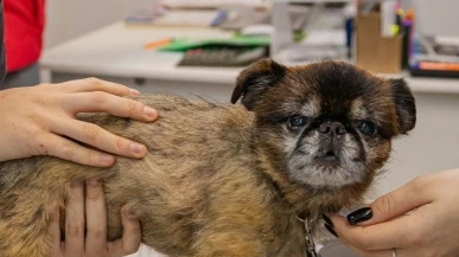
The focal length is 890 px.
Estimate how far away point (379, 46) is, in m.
3.084
